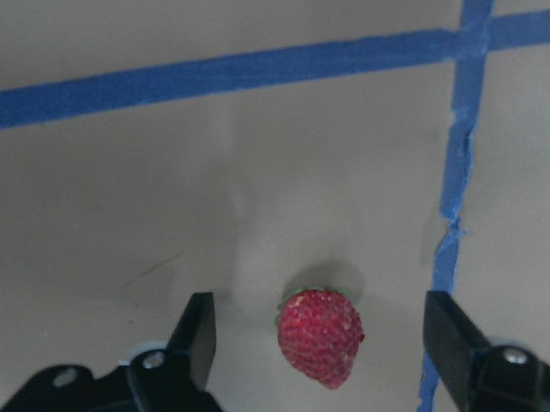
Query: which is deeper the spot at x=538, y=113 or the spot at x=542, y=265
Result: That's the spot at x=542, y=265.
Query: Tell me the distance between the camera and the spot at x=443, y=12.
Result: It's about 11.8 cm away.
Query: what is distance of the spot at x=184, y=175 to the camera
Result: Depth: 13.2 cm.
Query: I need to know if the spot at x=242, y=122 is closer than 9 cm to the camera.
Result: No.
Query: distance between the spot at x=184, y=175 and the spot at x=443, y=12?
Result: 8.9 cm or so.
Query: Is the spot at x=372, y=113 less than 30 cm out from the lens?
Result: Yes.
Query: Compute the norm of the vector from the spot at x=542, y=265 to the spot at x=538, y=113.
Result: 7.2 cm or so.
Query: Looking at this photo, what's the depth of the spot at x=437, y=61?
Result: That's 12.5 cm.
